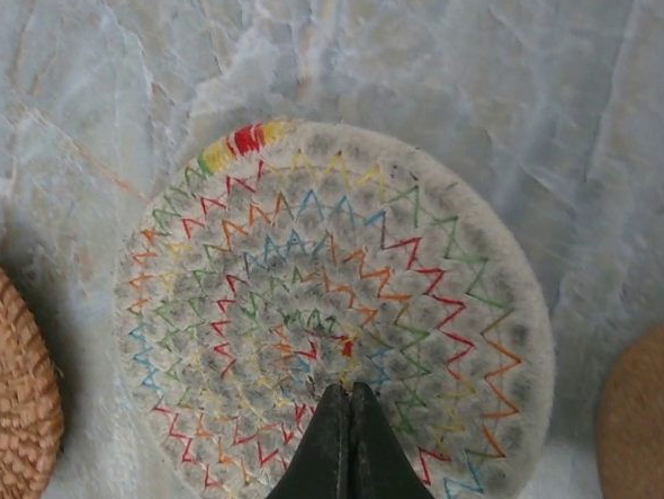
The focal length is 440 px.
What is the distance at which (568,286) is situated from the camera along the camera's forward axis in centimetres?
8.1

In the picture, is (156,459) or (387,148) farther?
(156,459)

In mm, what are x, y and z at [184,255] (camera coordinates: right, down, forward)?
(-36, 1, 108)

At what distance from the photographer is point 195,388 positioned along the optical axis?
0.377 feet

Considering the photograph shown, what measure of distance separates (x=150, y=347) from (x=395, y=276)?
7.2cm

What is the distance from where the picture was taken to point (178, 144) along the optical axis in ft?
0.384

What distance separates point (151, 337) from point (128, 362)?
13 millimetres

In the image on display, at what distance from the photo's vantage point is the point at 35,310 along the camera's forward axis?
0.155 meters

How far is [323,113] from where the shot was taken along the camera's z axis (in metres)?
0.098

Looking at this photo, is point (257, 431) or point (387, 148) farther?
point (257, 431)

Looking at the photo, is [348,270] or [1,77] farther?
[1,77]

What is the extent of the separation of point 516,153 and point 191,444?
0.349ft

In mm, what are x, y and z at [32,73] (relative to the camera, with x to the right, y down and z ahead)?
(-95, -56, 140)

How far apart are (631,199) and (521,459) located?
0.052m

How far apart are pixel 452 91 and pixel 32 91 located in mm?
133

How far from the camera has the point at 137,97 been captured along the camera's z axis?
121 mm

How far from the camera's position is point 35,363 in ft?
0.476

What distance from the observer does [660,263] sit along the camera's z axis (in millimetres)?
74

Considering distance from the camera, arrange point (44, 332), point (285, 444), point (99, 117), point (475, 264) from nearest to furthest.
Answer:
point (475, 264) < point (285, 444) < point (99, 117) < point (44, 332)

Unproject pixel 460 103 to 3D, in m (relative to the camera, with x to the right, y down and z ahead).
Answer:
(0.025, -0.029, 0.085)

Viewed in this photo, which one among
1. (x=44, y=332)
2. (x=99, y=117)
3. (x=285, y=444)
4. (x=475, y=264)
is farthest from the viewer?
(x=44, y=332)

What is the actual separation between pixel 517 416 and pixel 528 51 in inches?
2.66

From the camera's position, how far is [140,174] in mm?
125
